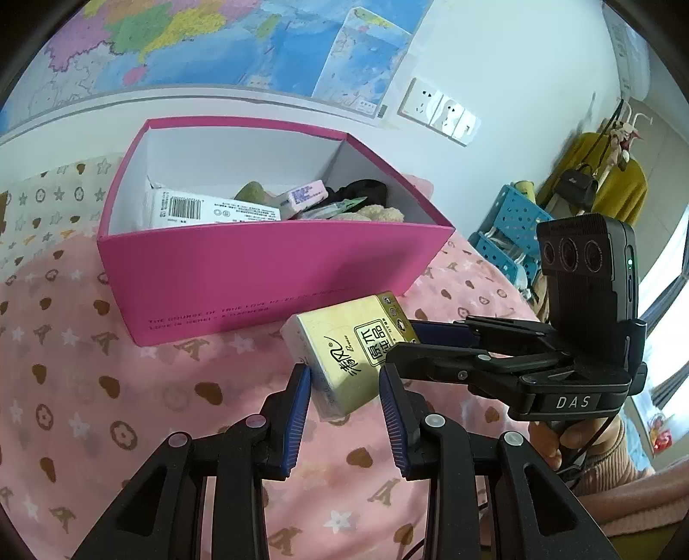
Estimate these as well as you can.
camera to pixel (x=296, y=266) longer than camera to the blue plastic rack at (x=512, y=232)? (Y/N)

N.

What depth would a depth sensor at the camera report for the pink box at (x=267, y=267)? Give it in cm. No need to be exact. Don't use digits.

Seventeen centimetres.

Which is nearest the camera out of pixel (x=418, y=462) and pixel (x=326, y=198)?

Pixel (x=418, y=462).

